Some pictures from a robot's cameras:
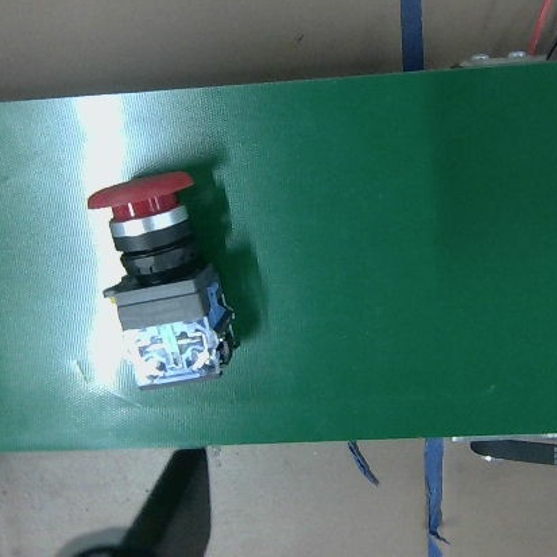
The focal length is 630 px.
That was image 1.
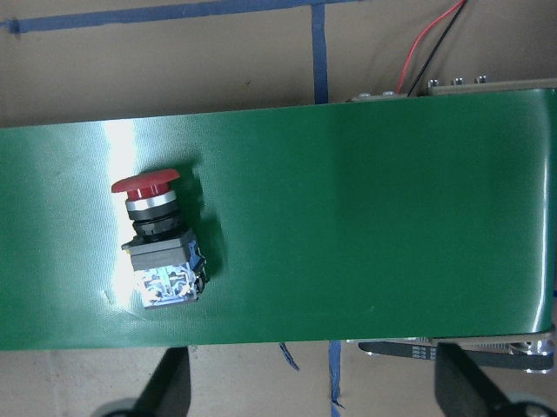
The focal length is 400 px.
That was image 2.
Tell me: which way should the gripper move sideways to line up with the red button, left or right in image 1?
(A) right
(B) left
B
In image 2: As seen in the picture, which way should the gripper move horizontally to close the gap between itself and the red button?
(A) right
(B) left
B
